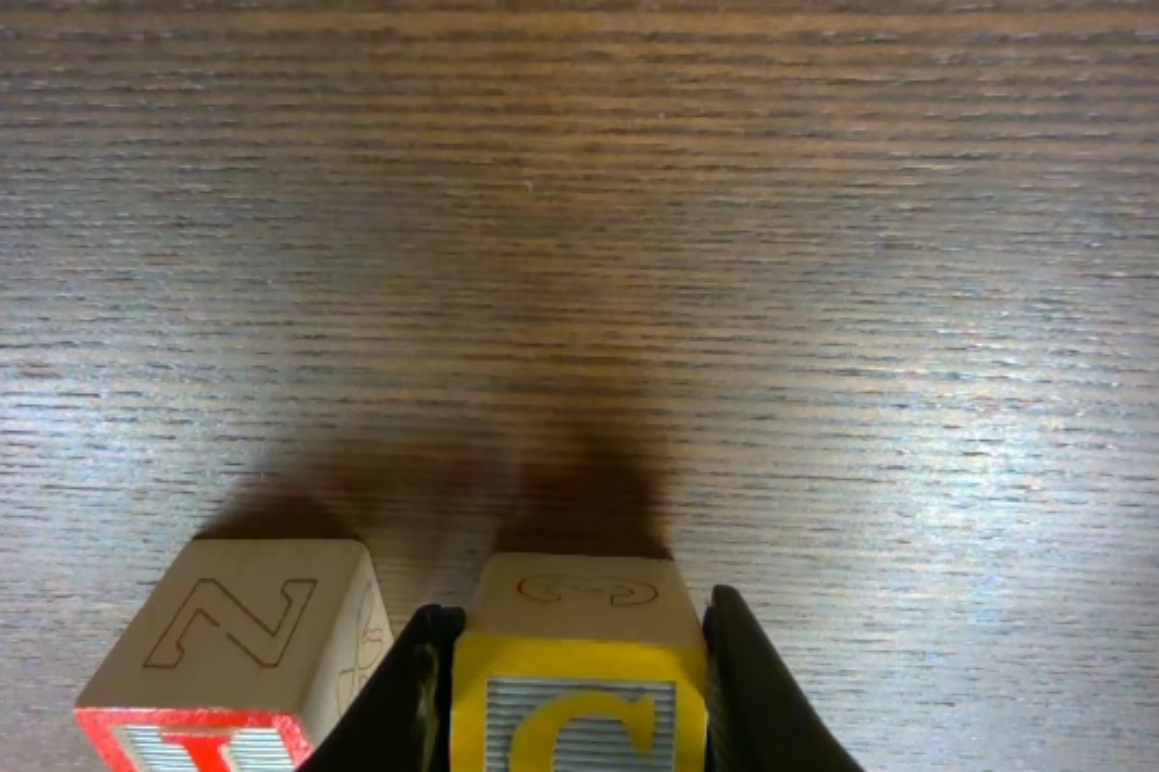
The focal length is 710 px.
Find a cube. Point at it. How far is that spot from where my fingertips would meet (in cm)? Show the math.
Where the fingertips would meet: pixel (556, 642), depth ≈ 9.5 cm
Cube: pixel (577, 707), depth ≈ 8.3 cm
Forward = object depth - fingertip depth = 8.3 - 9.5 = -1.2 cm
Right of the fingertips ≈ 0.3 cm
Down from the fingertips ≈ 0.4 cm
Total distance = sqrt(forward^2 + right^2 + down^2) = sqrt((-1.2)^2 + 0.3^2 + 0.4^2) = 1.3 cm
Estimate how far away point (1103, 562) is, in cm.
10.6
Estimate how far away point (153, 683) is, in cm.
9.1
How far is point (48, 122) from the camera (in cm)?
8.1
